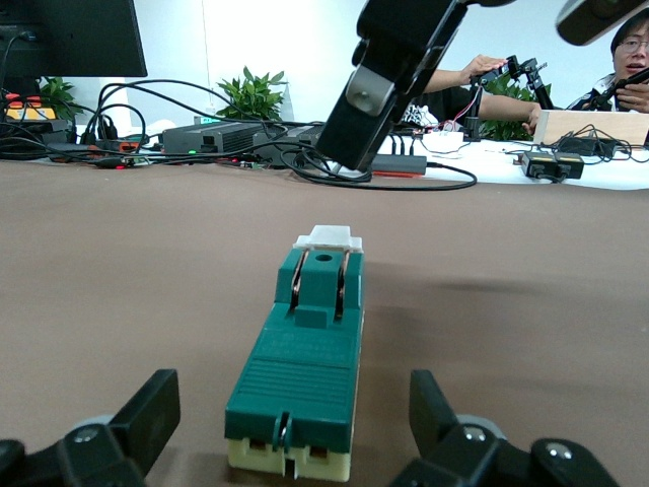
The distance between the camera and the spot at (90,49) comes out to 0.761 m.
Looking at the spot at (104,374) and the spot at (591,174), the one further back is the spot at (591,174).
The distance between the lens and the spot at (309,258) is 0.205 m.
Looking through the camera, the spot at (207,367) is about 0.196 m away.
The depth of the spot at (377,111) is 0.195 m.
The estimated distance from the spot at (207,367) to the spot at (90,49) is 0.825 m.
